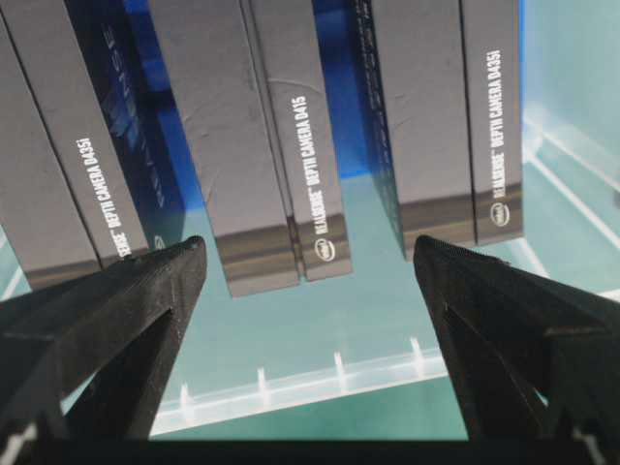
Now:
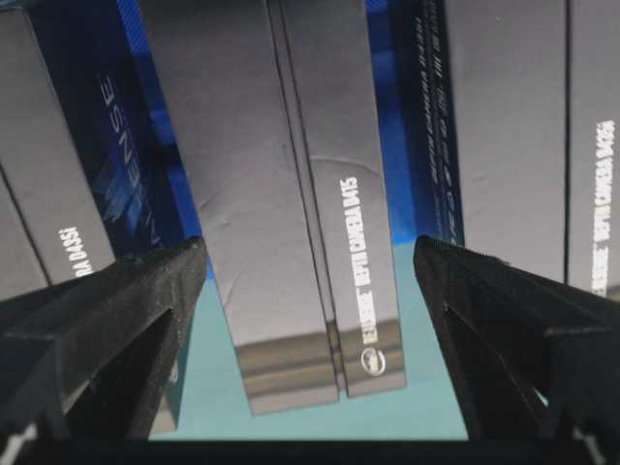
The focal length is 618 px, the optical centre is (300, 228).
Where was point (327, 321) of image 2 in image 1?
[288, 216]
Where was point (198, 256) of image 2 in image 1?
on the gripper
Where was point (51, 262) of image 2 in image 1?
[70, 167]
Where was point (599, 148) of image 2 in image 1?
[490, 72]
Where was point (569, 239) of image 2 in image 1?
[472, 146]
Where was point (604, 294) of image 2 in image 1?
[503, 191]
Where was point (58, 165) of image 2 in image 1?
[76, 87]
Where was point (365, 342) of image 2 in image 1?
[318, 233]
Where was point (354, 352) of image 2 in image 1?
[309, 241]
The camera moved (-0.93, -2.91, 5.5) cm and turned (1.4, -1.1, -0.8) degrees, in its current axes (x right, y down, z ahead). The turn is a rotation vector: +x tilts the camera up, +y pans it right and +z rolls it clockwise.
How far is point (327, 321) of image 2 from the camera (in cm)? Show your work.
Same point in image 1: (288, 216)
Lens distortion: small
Without the rotation = (288, 216) rotated by (-1.4, 1.1, 0.8) degrees = (300, 231)
Shift in y = 231 - 321 = -90 px
Pixels from centre = 231 - 228 = 3 px
Depth = (focal length · move down - pixels from centre · move ahead) / shift = (618 · (-2.91) - 3 · 5.5) / (-90) = (-1798.38 - 16.5) / (-90) = -1814.88 / (-90) = 20.2 cm
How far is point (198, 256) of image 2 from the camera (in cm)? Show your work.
Same point in image 1: it moves with the camera, so can't triangulate
Depth by eye ≈ 16.9 cm
